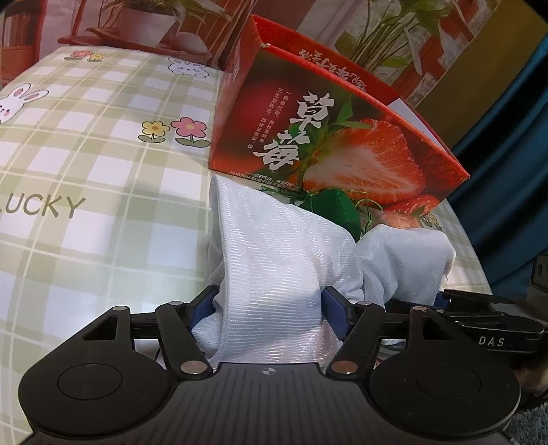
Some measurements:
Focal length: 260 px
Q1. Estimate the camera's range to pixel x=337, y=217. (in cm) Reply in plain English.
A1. Pixel x=337, y=217 is at a depth of 19.8 cm.

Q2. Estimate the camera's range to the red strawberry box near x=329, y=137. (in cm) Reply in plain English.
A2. The red strawberry box near x=329, y=137 is at a depth of 20.1 cm.

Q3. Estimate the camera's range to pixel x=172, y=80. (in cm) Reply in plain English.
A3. Pixel x=172, y=80 is at a depth of 29.4 cm.

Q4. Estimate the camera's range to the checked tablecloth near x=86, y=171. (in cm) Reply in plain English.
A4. The checked tablecloth near x=86, y=171 is at a depth of 16.2 cm.

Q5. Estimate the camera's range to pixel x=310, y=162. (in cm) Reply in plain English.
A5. Pixel x=310, y=162 is at a depth of 22.4 cm.

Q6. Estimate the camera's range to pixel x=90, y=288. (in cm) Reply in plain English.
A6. Pixel x=90, y=288 is at a depth of 12.2 cm.

